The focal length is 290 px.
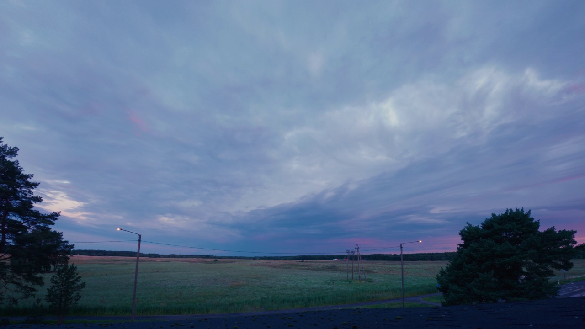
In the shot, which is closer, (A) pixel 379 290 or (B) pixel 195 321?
(B) pixel 195 321

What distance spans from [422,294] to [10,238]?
176 ft

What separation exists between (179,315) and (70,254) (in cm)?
1444

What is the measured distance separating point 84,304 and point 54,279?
26.4 ft

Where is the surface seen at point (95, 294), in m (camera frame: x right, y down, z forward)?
(-30.04, 19.79, 44.31)

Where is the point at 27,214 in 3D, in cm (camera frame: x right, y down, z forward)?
(-2633, 501, 2880)

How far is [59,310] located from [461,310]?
3383 centimetres

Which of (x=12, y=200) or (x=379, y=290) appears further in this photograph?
(x=379, y=290)

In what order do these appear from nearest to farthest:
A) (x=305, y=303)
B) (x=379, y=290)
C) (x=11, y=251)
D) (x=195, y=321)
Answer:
(x=195, y=321) → (x=11, y=251) → (x=305, y=303) → (x=379, y=290)

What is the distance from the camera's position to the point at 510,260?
19797 millimetres

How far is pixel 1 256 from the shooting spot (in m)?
27.7

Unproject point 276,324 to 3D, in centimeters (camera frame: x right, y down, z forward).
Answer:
(-60, 597, 1082)

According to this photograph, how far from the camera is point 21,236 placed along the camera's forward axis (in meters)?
27.3

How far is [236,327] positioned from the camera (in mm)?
10578

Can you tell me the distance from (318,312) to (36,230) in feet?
101

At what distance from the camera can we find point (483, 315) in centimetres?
841

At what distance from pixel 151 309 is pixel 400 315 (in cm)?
3062

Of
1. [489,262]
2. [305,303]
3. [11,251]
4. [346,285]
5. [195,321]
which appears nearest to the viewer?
[195,321]

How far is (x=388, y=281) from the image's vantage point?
6625cm

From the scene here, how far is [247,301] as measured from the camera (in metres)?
38.8

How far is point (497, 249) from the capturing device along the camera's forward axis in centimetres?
2017

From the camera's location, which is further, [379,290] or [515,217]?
[379,290]

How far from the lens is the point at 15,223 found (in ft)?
92.4
